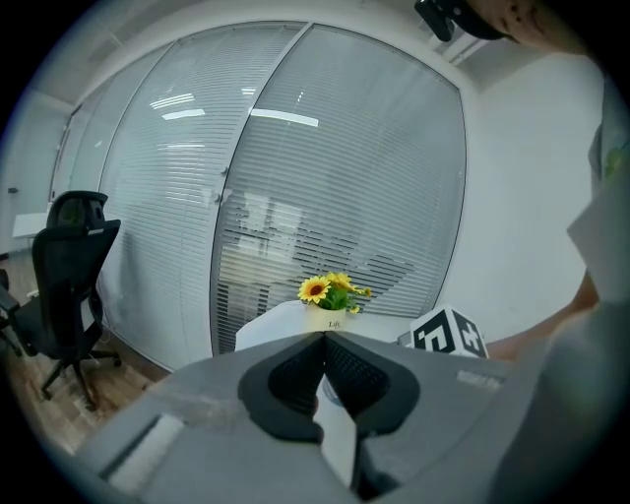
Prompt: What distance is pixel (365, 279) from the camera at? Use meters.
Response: 0.588m from the camera.

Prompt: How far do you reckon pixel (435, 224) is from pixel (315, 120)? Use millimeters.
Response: approx 681mm

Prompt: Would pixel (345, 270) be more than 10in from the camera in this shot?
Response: Yep

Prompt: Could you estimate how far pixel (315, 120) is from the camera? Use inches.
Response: 18.4in.

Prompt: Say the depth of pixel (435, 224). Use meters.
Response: Close to 0.571m.

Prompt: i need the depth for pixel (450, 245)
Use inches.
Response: The depth is 23.1in.

